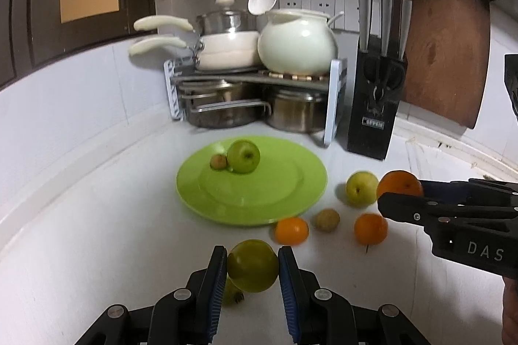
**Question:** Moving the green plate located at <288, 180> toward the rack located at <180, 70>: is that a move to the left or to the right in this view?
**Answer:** left

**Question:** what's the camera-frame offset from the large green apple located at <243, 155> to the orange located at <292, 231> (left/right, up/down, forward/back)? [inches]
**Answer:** 2.1 right; 3.7 down; 3.6 back

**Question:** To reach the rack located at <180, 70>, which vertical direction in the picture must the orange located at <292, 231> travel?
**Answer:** up

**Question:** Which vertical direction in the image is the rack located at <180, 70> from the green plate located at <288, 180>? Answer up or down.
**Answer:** up

